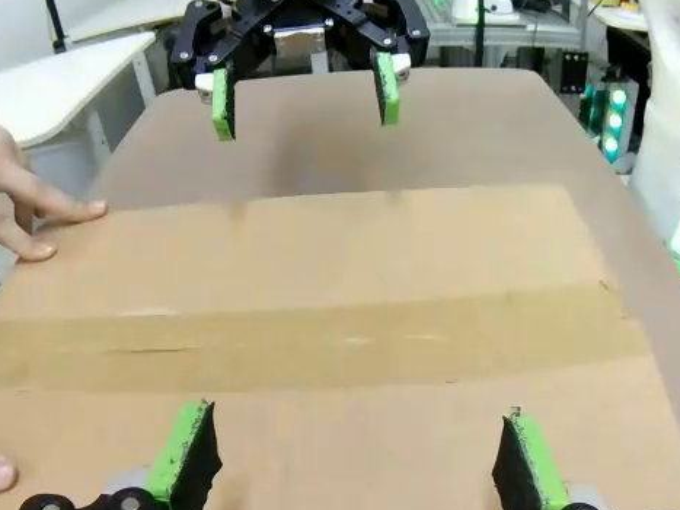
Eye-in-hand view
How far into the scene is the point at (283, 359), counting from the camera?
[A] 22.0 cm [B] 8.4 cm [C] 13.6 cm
A

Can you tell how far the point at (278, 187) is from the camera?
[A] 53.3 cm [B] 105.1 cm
A

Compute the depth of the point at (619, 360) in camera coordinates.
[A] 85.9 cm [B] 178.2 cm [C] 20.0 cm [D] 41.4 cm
C

